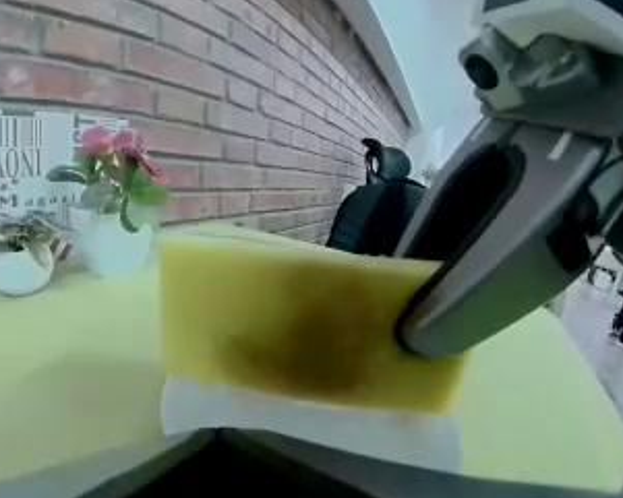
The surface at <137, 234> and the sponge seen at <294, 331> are 223 mm apart.
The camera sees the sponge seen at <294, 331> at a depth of 131 mm.
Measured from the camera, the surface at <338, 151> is 1246 mm away.
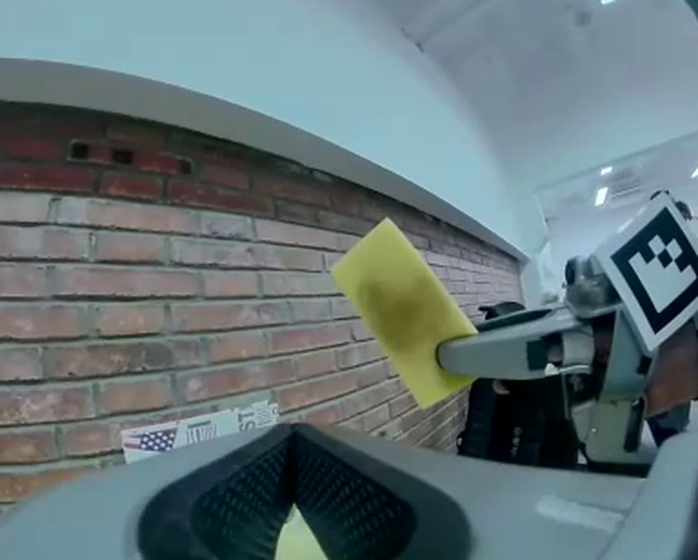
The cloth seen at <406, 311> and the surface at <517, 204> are 2939 mm apart.
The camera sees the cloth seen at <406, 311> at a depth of 226 mm.
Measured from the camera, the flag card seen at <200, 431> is 323 mm away.
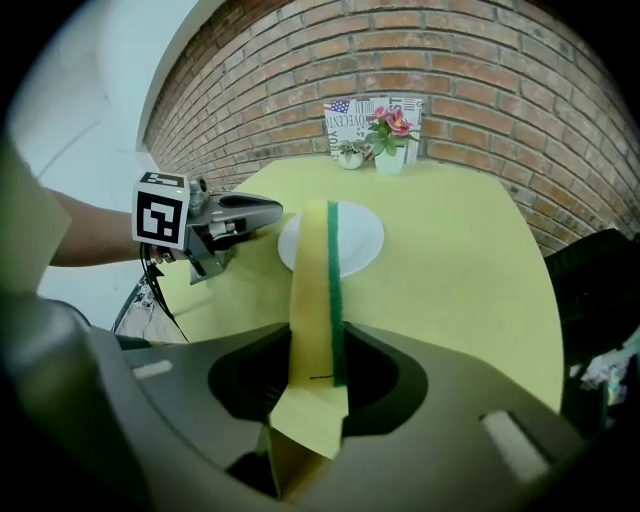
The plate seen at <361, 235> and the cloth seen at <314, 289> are 137 mm apart.
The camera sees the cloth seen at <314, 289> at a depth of 100 mm.
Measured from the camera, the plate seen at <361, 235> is 211 mm away.
